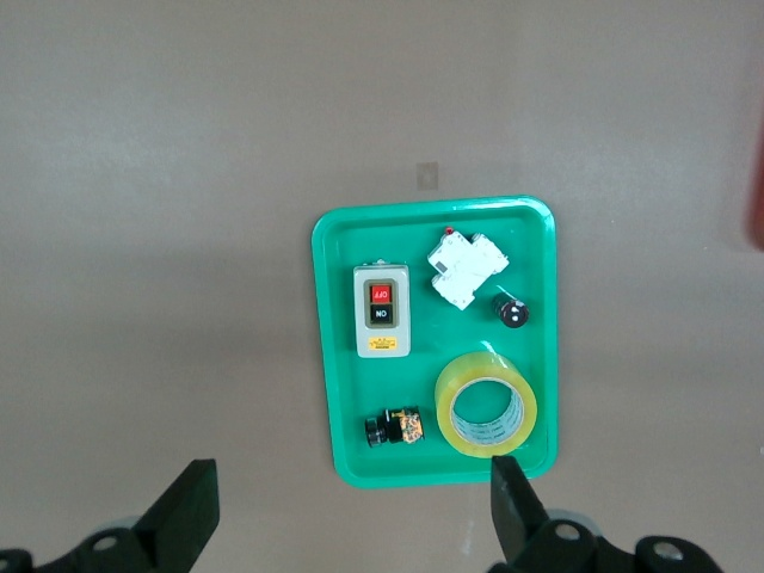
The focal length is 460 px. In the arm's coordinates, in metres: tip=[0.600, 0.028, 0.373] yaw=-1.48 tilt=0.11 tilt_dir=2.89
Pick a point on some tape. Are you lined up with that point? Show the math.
Tape: pixel (497, 436)
Where the gripper would land: (387, 292)
Gap right in the image ≈ 0.123 m
Gap up in the image ≈ -0.173 m
Image right, in the arm's axes = (cos(yaw), sin(yaw)) = (cos(-1.48), sin(-1.48)) = (0.091, -0.996)
Image up, in the arm's axes = (-sin(yaw), cos(yaw)) = (0.996, 0.091)
Move = gap right × image right + gap up × image up = 0.123 × (0.091, -0.996) + (-0.173) × (0.996, 0.091) = (-0.161, -0.138) m
Goal = tip + move = (0.600, 0.028) + (-0.161, -0.138) = (0.439, -0.110) m
Length of the move = √((-0.161)² + (-0.138)²) = 0.212 m
Lined up (within 0.02 m)? 0.212 ≥ 0.02, so no
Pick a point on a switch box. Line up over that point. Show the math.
Switch box: pixel (380, 285)
Where the gripper would land: (387, 292)
Gap right in the image ≈ -0.006 m
Gap up in the image ≈ 0.007 m
Image right, in the arm's axes = (cos(yaw), sin(yaw)) = (cos(-1.48), sin(-1.48)) = (0.091, -0.996)
Image up, in the arm's axes = (-sin(yaw), cos(yaw)) = (0.996, 0.091)
Move = gap right × image right + gap up × image up = -0.006 × (0.091, -0.996) + 0.007 × (0.996, 0.091) = (0.006, 0.007) m
Goal = tip + move = (0.600, 0.028) + (0.006, 0.007) = (0.606, 0.035) m
Length of the move = √(0.006² + 0.007²) = 0.009 m
Lined up before moving (within 0.02 m)? 0.009 < 0.02, so yes
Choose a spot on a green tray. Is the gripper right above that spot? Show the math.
Green tray: pixel (394, 233)
Where the gripper would land: (387, 292)
Gap right in the image ≈ 0.008 m
Gap up in the image ≈ 0.058 m
Image right, in the arm's axes = (cos(yaw), sin(yaw)) = (cos(-1.48), sin(-1.48)) = (0.091, -0.996)
Image up, in the arm's axes = (-sin(yaw), cos(yaw)) = (0.996, 0.091)
Move = gap right × image right + gap up × image up = 0.008 × (0.091, -0.996) + 0.058 × (0.996, 0.091) = (0.058, -0.003) m
Goal = tip + move = (0.600, 0.028) + (0.058, -0.003) = (0.658, 0.025) m
Length of the move = √(0.058² + (-0.003)²) = 0.058 m
Lined up (within 0.02 m)? 0.058 ≥ 0.02, so no
